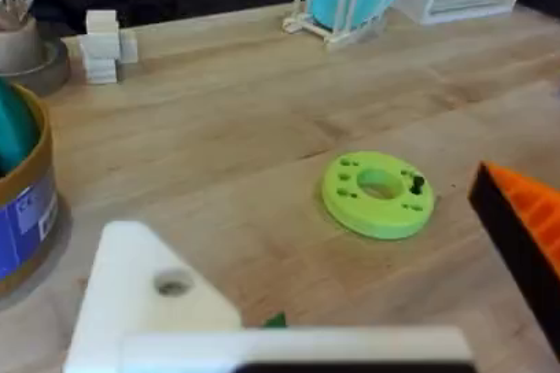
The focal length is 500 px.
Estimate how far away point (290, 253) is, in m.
0.373
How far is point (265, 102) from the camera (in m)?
0.536
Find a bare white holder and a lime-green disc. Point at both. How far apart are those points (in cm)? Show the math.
Bare white holder: at (346, 33), depth ≈ 64.6 cm
Lime-green disc: at (376, 191), depth ≈ 42.9 cm
Gap across the image ≈ 18.9 cm
Depth gap = 64.6 - 42.9 = 21.7 cm
Total distance = √(gap across the image² + depth gap²) = √(18.9² + 21.7²) = 28.8 cm
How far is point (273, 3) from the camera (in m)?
3.066
